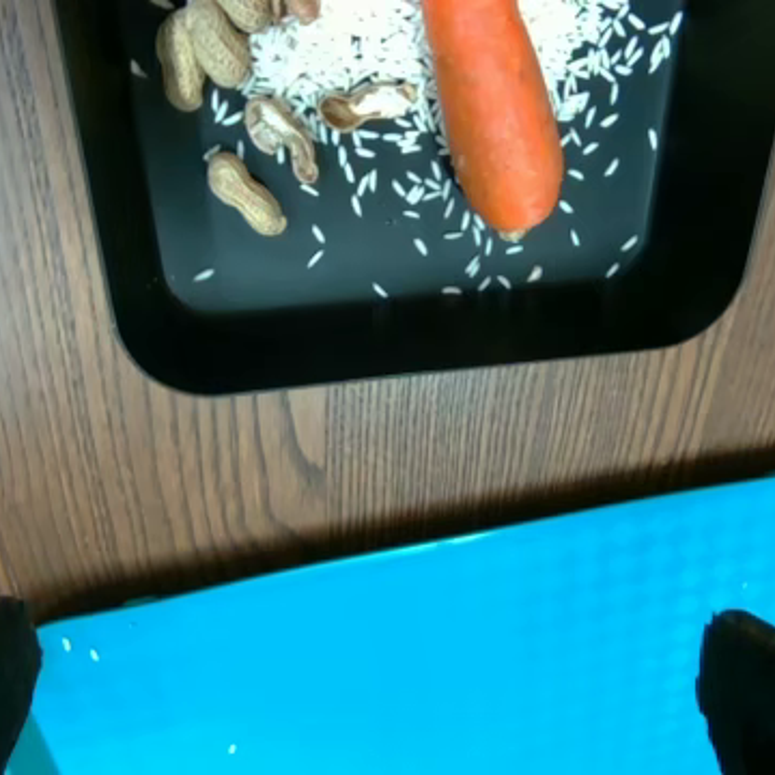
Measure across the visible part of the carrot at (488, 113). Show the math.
Real span ≈ 2.9 cm
Edges: (446, 122), (550, 101)
Span in pixels = √((550 - 446)² + (122 - 101)²) = 106 px
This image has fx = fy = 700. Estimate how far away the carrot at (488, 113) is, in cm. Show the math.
Distance = focal length · real span / span in pixels = 700 · 2.9 / 106 = 19.2 cm
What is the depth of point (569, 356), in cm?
21.6
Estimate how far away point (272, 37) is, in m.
0.190
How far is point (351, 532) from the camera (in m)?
0.281
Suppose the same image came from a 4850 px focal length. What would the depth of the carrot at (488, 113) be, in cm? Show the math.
Distance = focal length · real span / span in pixels = 4850 · 2.9 / 106 = 132.7 cm
